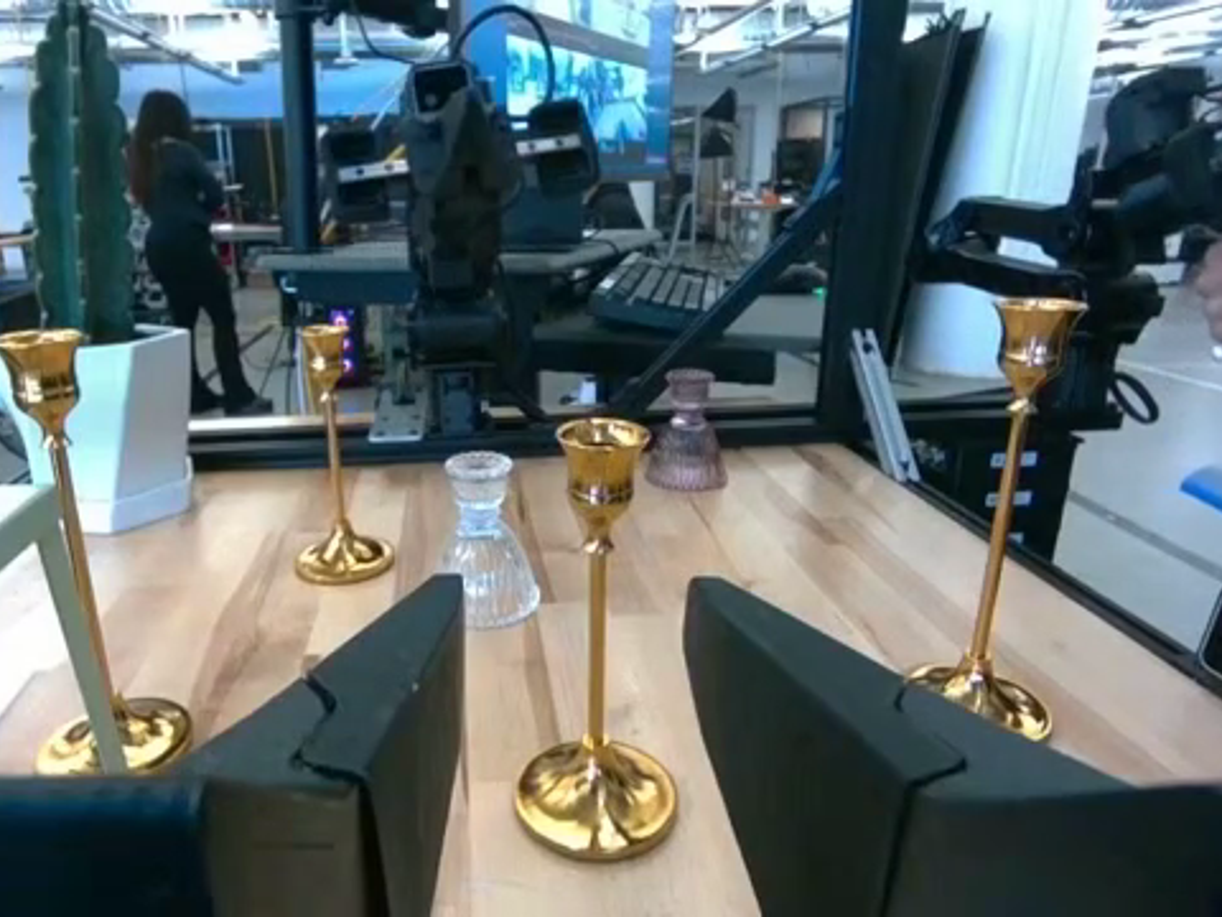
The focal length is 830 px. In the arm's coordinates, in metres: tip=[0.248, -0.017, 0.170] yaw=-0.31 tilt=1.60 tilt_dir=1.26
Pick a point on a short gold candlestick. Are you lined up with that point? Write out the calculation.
Short gold candlestick: pixel (42, 390)
Spot straight below the gripper: below the picture
Offset right in the picture ≈ -0.183 m
Offset up in the picture ≈ 0.202 m
Picture right, in the arm's axes = (cos(yaw), sin(yaw)) = (cos(-0.31), sin(-0.31)) = (0.952, -0.305)
Picture up, in the arm's axes = (-sin(yaw), cos(yaw)) = (0.305, 0.952)
Move = offset right · picture right + offset up · picture up = -0.183 · (0.952, -0.305) + 0.202 · (0.305, 0.952) = (-0.113, 0.248) m
Target = tip + move = (0.248, -0.017) + (-0.113, 0.248) = (0.135, 0.231) m
Distance to move = √((-0.113)² + 0.248²) = 0.273 m
Lined up (within 0.02 m)? 0.273 ≥ 0.02, so no
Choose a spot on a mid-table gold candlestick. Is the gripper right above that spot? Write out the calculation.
Mid-table gold candlestick: pixel (347, 559)
Spot straight below the gripper: below the picture
Offset right in the picture ≈ -0.114 m
Offset up in the picture ≈ 0.382 m
Picture right, in the arm's axes = (cos(yaw), sin(yaw)) = (cos(-0.31), sin(-0.31)) = (0.952, -0.305)
Picture up, in the arm's axes = (-sin(yaw), cos(yaw)) = (0.305, 0.952)
Move = offset right · picture right + offset up · picture up = -0.114 · (0.952, -0.305) + 0.382 · (0.305, 0.952) = (0.008, 0.398) m
Target = tip + move = (0.248, -0.017) + (0.008, 0.398) = (0.256, 0.381) m
Distance to move = √(0.008² + 0.398²) = 0.398 m
Lined up (within 0.02 m)? 0.398 ≥ 0.02, so no
